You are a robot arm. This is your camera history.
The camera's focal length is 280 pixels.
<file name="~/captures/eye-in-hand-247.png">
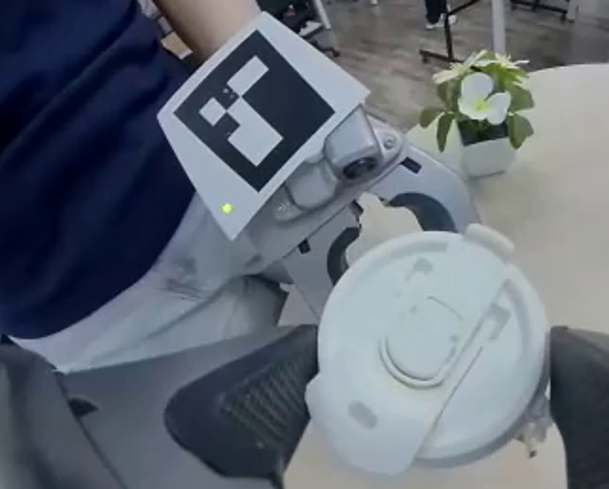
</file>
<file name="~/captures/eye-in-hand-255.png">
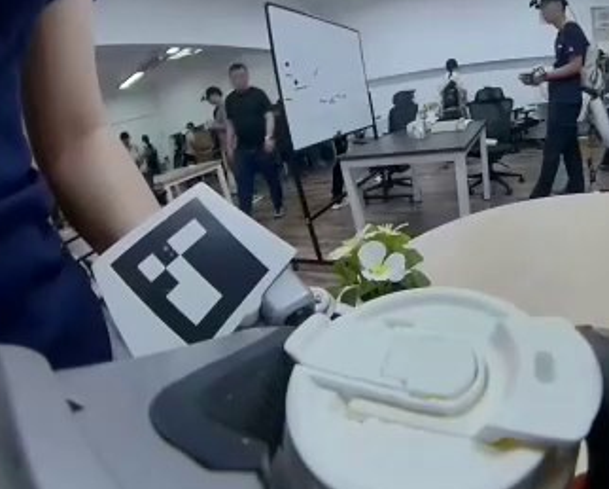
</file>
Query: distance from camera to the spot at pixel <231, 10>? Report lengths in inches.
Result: 126.0
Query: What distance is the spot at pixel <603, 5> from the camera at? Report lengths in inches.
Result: 57.9
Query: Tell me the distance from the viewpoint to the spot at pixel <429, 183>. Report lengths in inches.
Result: 116.1
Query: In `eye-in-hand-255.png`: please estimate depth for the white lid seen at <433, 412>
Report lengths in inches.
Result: 2.5
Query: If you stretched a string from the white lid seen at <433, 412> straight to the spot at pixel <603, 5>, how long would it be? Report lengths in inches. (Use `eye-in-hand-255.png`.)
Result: 196.2
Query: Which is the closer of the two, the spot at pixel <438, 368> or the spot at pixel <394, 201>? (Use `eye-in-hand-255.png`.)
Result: spot at pixel <438, 368>
